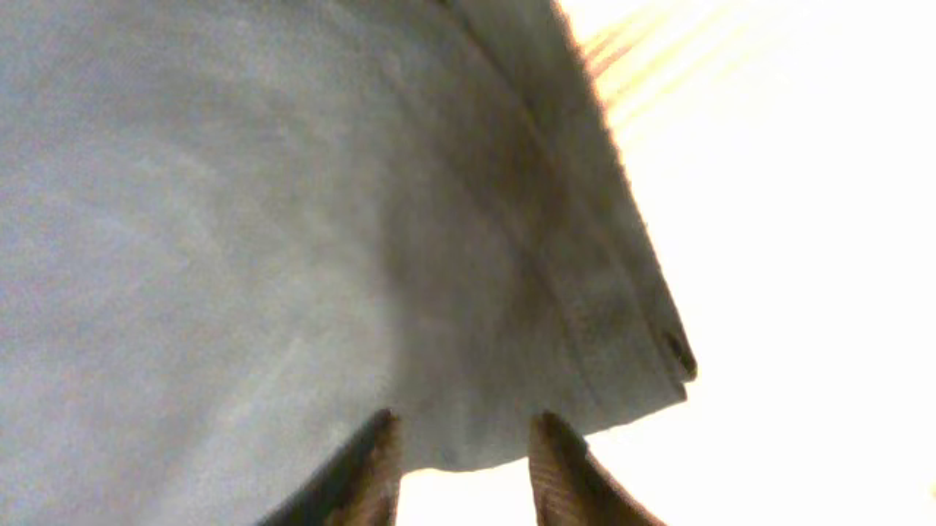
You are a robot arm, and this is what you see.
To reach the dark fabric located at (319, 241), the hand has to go left.
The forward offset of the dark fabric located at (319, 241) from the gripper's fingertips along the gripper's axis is 51 millimetres.
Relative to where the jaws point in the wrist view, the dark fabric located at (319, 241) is 21 millimetres up.
